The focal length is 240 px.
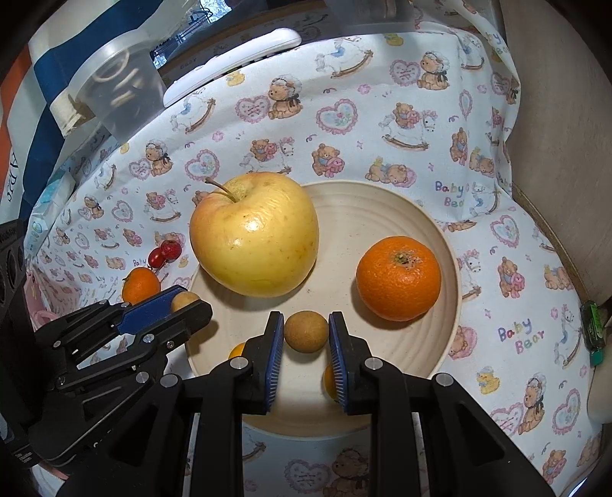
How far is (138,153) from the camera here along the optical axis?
0.557ft

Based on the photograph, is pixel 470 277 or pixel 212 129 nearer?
pixel 470 277

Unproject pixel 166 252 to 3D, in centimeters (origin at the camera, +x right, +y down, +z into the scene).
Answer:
(-16.1, -0.6, 23.7)

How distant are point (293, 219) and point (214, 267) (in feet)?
0.179

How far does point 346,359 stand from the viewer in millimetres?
83

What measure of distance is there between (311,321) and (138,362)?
91mm

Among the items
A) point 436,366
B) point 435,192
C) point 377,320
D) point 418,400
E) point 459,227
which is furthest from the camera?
point 435,192

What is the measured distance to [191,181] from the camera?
0.206 meters

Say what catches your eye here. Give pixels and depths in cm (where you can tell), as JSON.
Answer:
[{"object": "clear plastic container", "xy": [119, 87]}, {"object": "white remote", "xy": [229, 65], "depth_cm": 13.6}]

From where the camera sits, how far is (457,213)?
19.0cm

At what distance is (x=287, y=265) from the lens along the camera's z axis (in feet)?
0.445

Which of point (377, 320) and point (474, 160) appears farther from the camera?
point (474, 160)

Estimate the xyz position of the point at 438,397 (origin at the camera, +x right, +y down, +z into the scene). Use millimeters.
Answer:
(43, 45, 57)

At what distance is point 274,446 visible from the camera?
11.2 cm

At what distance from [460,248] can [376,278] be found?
94mm

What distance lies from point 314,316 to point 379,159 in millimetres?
155

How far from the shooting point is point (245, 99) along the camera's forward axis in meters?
0.153

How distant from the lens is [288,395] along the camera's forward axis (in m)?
0.127
